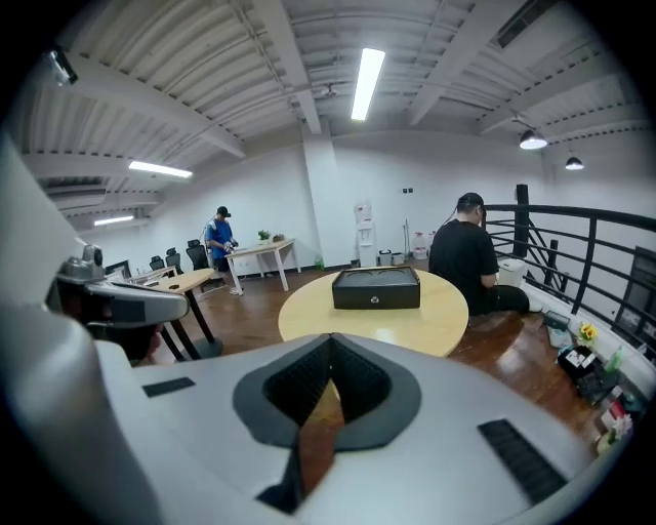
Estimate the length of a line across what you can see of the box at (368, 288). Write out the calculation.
Real size: about 23.0 cm
Opposite edges: (332, 288), (419, 288)
Size in the image = 419 - 332 = 87 px
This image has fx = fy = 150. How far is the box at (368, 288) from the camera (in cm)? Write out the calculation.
Depth = focal length * real size / size in the image = 150 * 23.0 / 87 = 39.7 cm
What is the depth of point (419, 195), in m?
2.551
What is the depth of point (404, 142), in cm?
233.0
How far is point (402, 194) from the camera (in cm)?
259.0
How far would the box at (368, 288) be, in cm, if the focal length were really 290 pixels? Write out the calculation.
Depth = focal length * real size / size in the image = 290 * 23.0 / 87 = 76.7 cm
